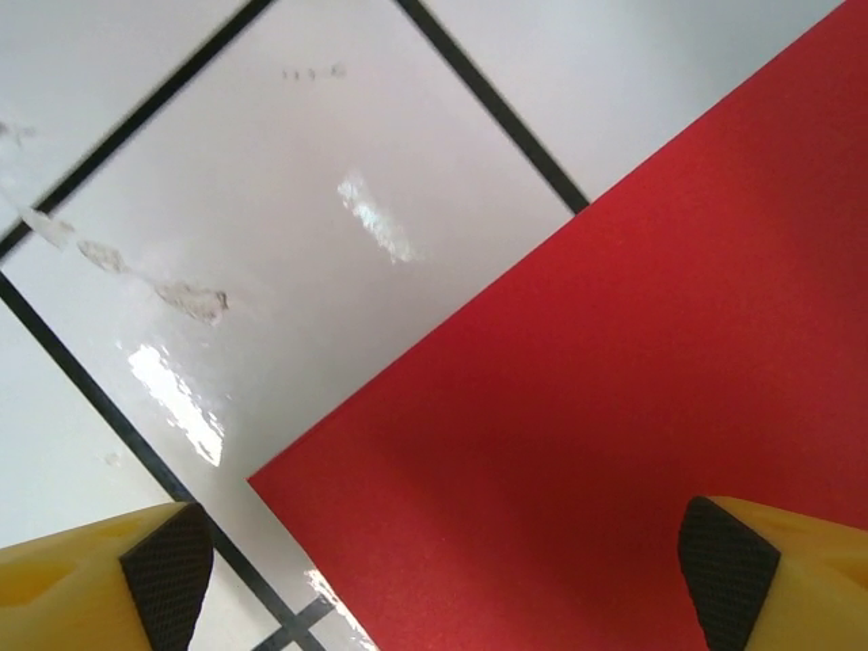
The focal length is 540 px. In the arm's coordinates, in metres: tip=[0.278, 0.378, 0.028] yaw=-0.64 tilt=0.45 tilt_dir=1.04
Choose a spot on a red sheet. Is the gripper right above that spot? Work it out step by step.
Red sheet: pixel (490, 501)
Where the gripper would land: (448, 500)
Error right in the image ≈ 0.009 m
Error up in the image ≈ 0.000 m
Image right, in the arm's axes = (cos(yaw), sin(yaw)) = (cos(-0.64), sin(-0.64)) = (0.802, -0.597)
Image up, in the arm's axes = (-sin(yaw), cos(yaw)) = (0.597, 0.802)
Move = error right × image right + error up × image up = 0.009 × (0.802, -0.597) + 0.000 × (0.597, 0.802) = (0.007, -0.005) m
Target = tip + move = (0.278, 0.378) + (0.007, -0.005) = (0.285, 0.373) m
Distance to move = √(0.007² + (-0.005)²) = 0.009 m
Lined up (within 0.02 m)? 0.009 < 0.02, so yes
